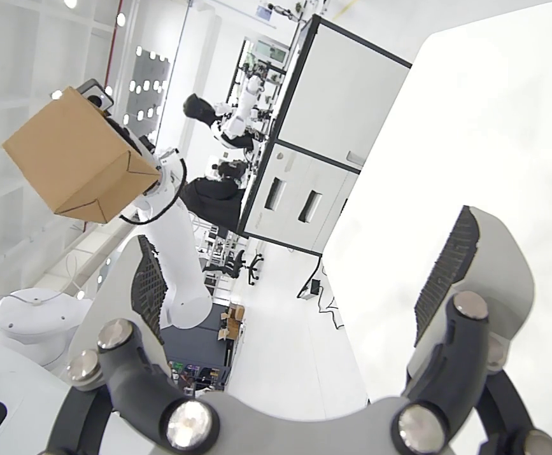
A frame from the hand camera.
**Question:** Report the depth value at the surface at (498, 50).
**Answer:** about 39.0 cm

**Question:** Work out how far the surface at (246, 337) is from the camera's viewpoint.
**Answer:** about 437.8 cm

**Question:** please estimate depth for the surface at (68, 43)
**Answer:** about 419.6 cm

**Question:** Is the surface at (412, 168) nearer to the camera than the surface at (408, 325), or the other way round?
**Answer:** the surface at (408, 325)

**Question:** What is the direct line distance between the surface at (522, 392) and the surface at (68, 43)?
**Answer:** about 563.6 cm

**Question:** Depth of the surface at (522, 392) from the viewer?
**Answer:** about 24.6 cm

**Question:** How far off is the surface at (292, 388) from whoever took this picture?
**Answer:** about 240.2 cm

